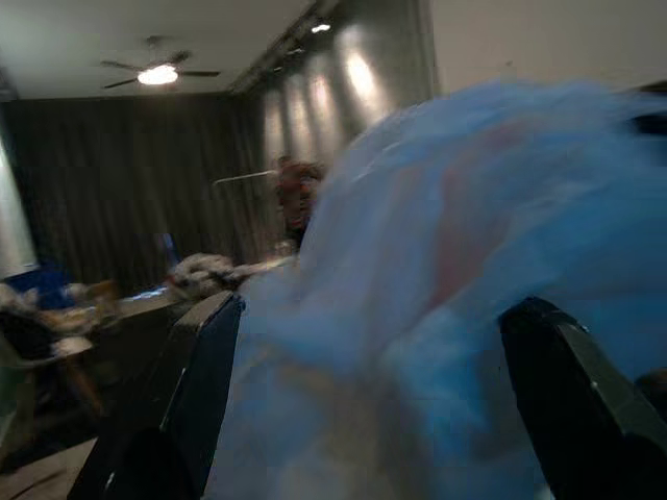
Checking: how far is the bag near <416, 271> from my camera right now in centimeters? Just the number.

11.4

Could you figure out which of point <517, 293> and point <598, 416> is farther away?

point <517, 293>

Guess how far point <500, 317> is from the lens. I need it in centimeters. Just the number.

9.1

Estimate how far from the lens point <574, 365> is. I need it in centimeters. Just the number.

7.4

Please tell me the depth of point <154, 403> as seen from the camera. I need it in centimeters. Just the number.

6.7

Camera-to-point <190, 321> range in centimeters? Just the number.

8.4

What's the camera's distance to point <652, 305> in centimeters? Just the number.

9.5

